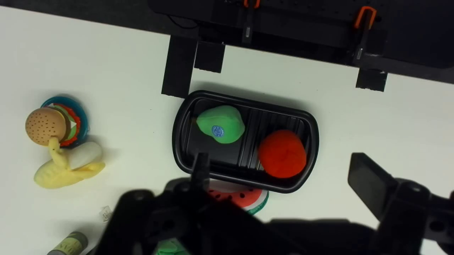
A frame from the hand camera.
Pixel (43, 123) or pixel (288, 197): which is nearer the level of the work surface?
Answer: pixel (288, 197)
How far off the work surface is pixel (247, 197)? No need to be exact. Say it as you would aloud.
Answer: four centimetres
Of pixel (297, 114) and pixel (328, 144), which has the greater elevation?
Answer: pixel (297, 114)
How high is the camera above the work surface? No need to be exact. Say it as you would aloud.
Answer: forty-eight centimetres
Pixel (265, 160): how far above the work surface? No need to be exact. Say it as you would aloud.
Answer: six centimetres
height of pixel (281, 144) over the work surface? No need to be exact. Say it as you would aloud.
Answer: seven centimetres
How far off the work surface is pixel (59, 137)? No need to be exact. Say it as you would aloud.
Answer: six centimetres
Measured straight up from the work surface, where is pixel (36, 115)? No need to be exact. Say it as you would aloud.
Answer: seven centimetres
